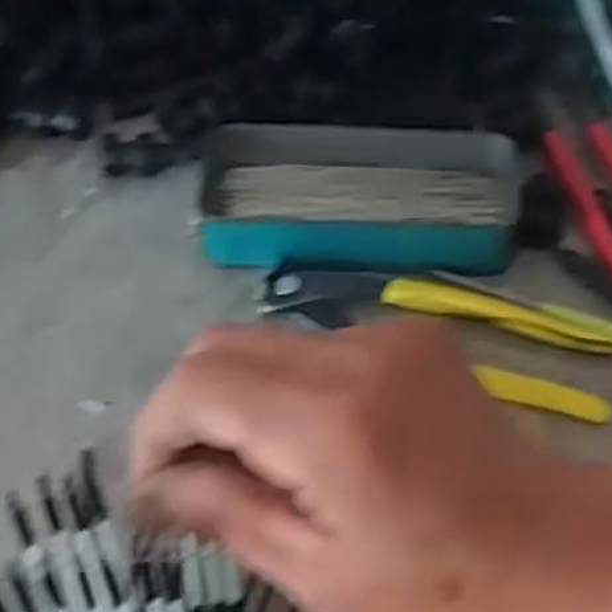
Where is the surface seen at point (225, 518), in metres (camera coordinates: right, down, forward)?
(-0.020, 0.054, 0.239)

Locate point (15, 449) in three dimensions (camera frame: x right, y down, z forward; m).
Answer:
(-0.123, 0.061, 0.405)

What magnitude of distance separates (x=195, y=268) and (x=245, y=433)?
0.788 feet

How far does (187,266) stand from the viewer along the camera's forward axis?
0.460 metres

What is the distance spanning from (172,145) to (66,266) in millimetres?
85

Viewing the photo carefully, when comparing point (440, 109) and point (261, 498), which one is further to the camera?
point (440, 109)

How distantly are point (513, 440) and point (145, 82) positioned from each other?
0.345 m

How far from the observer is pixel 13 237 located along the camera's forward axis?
0.479 metres

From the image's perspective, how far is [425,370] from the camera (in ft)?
0.795

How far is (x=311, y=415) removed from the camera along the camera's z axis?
0.223 m

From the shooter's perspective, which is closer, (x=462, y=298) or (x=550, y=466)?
(x=550, y=466)

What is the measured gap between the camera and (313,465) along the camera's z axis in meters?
0.224

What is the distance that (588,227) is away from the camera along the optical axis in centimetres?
45.9

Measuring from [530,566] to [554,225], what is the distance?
261 mm

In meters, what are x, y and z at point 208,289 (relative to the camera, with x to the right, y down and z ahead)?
(-0.046, -0.008, 0.451)

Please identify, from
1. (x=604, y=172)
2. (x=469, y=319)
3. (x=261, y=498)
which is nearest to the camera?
(x=261, y=498)

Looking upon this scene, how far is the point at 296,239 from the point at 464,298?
86mm

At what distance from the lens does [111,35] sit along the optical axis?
1.699ft

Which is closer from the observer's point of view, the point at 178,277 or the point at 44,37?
the point at 178,277

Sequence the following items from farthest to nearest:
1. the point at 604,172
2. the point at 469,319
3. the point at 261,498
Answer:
the point at 604,172
the point at 469,319
the point at 261,498

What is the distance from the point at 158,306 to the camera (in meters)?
0.448

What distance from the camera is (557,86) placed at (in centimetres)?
51.5

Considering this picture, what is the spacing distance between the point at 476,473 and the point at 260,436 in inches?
2.14
